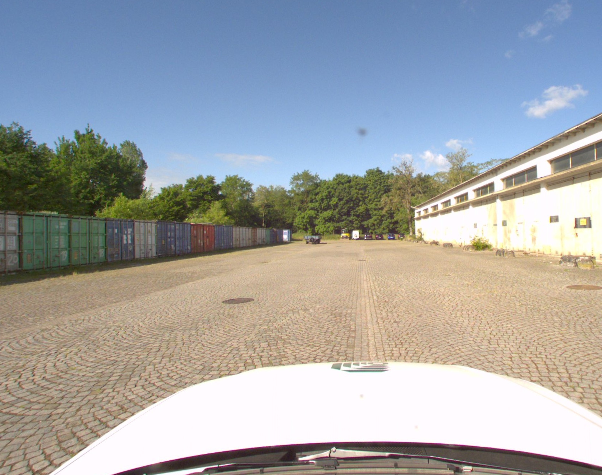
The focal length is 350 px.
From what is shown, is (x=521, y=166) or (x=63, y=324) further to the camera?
(x=521, y=166)

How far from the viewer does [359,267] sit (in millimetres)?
16144

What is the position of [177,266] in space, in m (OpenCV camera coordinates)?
(-6.43, 1.52, 20.10)

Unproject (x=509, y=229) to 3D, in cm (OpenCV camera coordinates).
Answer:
(1366, -47, 2093)

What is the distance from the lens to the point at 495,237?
76.4 ft

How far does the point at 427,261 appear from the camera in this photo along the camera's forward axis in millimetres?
16842

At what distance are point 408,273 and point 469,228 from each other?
20147 mm

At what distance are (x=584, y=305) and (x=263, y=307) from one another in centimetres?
630

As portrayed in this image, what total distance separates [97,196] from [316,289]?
1820 inches

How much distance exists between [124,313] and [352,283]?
6132mm

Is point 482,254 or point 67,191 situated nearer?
point 482,254

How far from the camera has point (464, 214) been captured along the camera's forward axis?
30423 millimetres

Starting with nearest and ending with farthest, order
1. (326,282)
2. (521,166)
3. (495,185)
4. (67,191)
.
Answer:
(326,282)
(521,166)
(495,185)
(67,191)

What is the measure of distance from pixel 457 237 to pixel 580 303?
29250 millimetres

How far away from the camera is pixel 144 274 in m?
16.5

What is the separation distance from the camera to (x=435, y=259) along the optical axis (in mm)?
17744

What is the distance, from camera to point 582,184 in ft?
43.9

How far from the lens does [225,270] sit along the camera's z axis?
58.5 ft

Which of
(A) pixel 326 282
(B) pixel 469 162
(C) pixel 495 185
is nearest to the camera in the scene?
(A) pixel 326 282

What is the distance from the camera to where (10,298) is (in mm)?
10632

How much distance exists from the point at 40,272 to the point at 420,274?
16.2 metres

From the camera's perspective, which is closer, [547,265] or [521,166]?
[547,265]

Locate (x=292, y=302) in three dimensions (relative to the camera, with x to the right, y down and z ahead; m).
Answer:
(-0.12, 1.47, 8.16)
